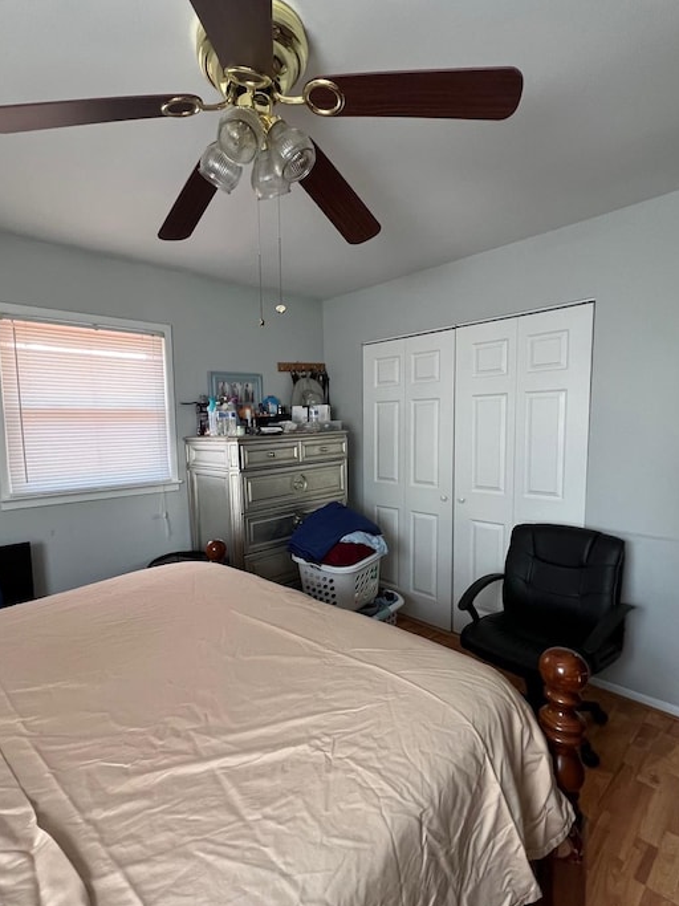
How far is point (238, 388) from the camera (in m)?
3.240
